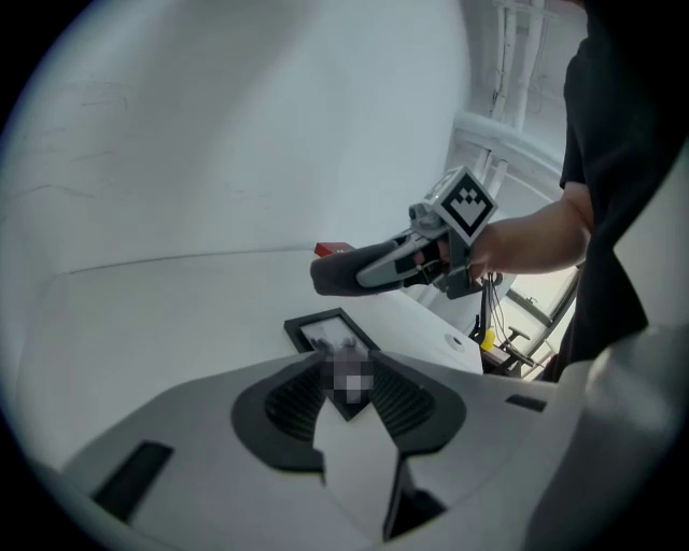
Operator: How far is point (278,143) from where the picture was taken? Answer in millimetres. A rough figure will do. Tell me briefly.
Robot: 275 millimeters or so.
Operator: Which of point (307,227) and point (242,182) is the camera farther from? Answer in a sentence.
Robot: I think point (307,227).
Operator: Which has the larger distance to the camera, point (287,340) or point (363,338)? Answer in a sentence.
Robot: The more distant is point (363,338).
Operator: Looking at this photo, what's the depth of point (395,245)? Answer in millimetres. A rough figure will do. Tell me briefly.
Robot: 211 millimeters.
